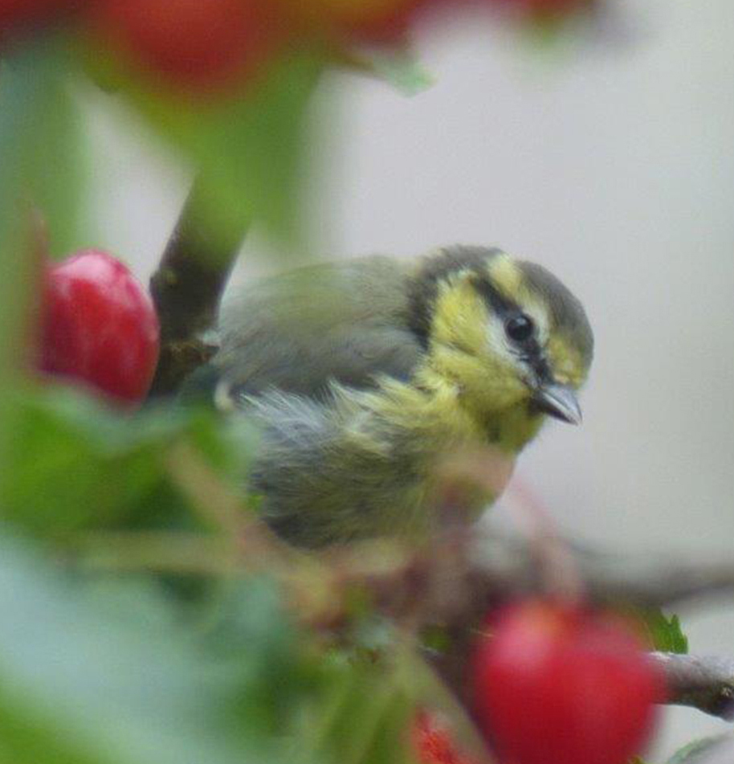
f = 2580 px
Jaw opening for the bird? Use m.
0.045 m

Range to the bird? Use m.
0.339 m

